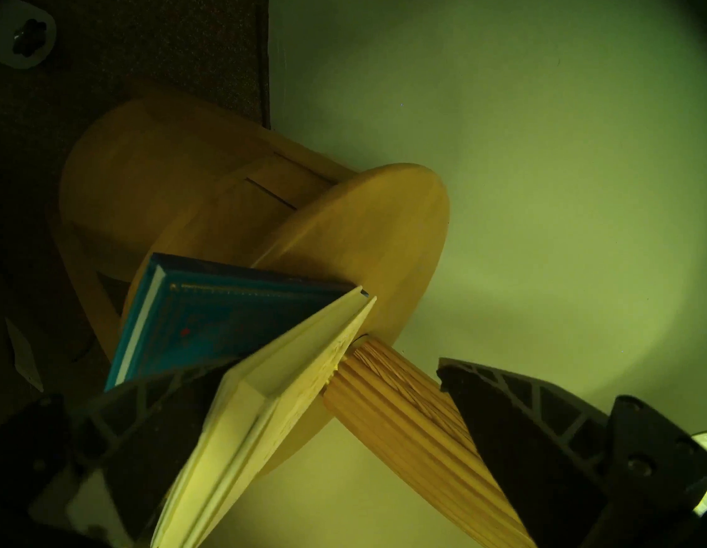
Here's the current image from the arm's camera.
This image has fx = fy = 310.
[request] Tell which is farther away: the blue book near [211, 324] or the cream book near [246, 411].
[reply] blue book
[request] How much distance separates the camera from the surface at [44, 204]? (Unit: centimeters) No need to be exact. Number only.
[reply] 47
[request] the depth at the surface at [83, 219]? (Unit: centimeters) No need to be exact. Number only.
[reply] 48
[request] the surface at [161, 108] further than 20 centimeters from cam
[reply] yes
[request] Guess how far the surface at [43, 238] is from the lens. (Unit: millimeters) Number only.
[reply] 510
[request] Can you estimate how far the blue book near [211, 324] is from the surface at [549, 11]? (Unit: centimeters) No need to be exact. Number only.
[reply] 55
